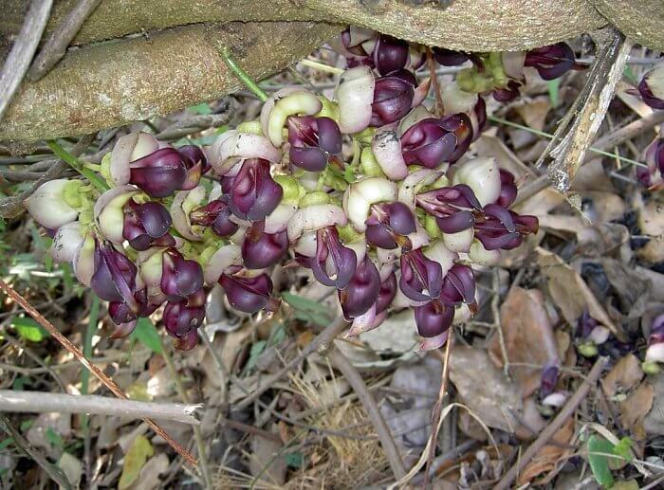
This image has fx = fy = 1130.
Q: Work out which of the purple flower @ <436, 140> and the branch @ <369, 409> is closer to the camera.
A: the purple flower
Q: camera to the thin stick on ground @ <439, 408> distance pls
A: about 94cm
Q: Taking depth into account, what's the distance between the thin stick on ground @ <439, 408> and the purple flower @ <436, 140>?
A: about 28cm
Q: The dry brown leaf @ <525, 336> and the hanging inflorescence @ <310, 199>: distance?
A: about 43cm
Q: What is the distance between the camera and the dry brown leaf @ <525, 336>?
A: about 110cm
